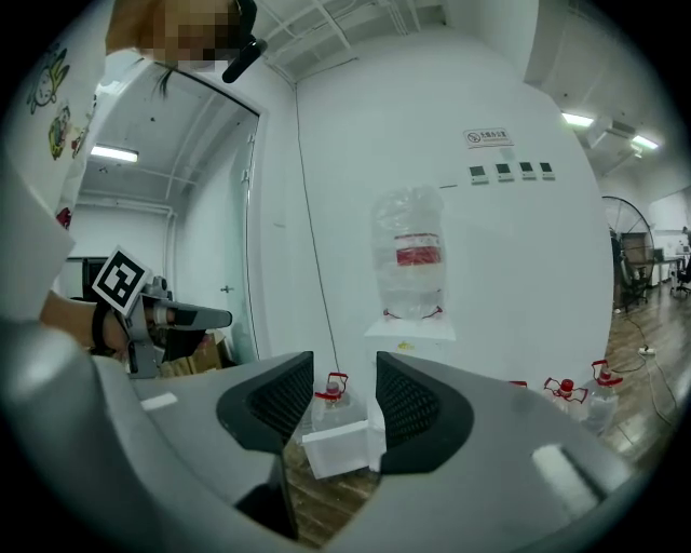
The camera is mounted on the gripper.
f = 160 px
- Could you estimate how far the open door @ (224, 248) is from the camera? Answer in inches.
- 57.1 in
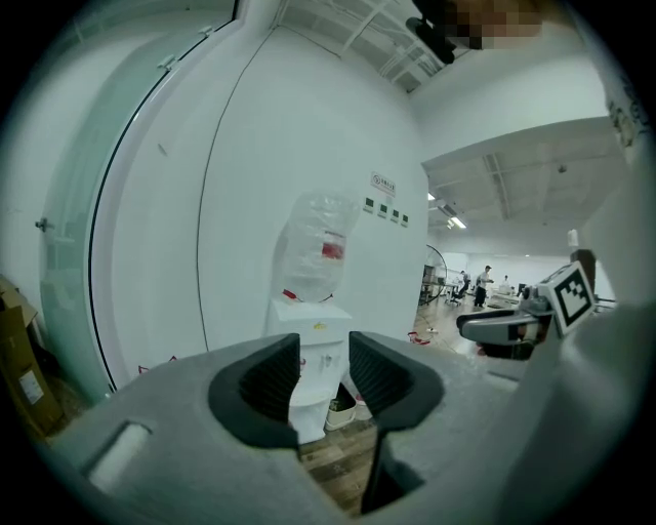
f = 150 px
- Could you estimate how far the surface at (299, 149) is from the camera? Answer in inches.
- 28.8 in
